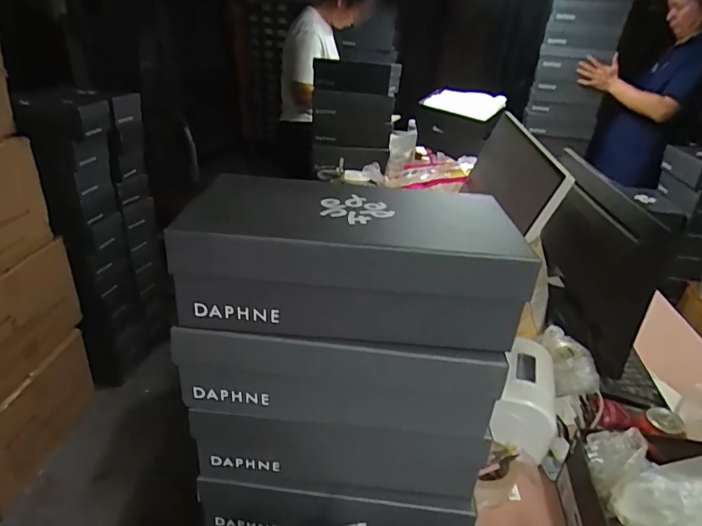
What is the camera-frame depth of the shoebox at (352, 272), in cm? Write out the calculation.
Edges: (165, 248), (537, 277)
Real span across the view ≈ 36.6 cm
Apparent span = sqrt((537 - 165)^2 + (277 - 248)^2) = 373 px
Focal length ≈ 470 px
Distance = focal length * real span / apparent span = 470 * 36.6 / 373 = 46.1 cm
